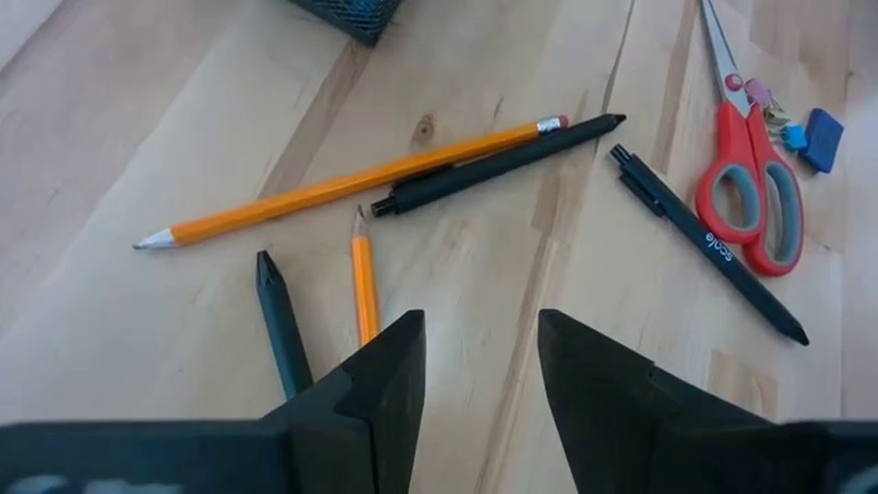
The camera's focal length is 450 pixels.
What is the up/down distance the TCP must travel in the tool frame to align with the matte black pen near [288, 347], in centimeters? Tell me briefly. Roughly 2.6 cm down.
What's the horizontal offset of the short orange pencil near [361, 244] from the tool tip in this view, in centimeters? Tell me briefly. From here, 4.1 cm left.
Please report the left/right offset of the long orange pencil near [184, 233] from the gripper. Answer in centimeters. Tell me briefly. 9.8 cm left, more or less.
